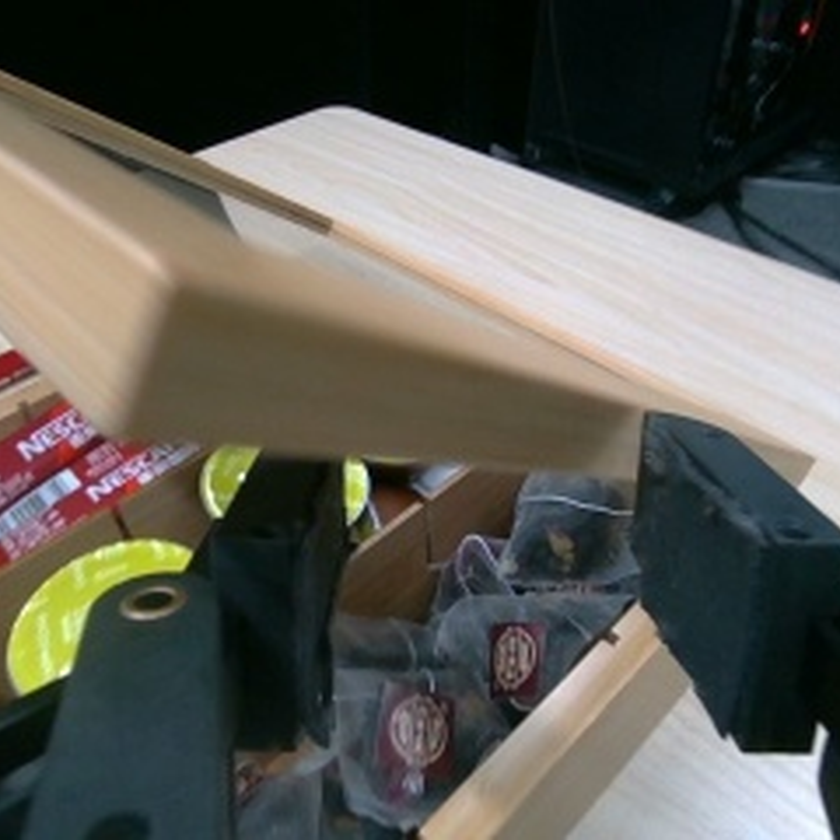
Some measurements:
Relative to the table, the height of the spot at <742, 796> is 0 millimeters.
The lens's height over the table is 250 millimeters.
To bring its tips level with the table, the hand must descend 170 millimeters.
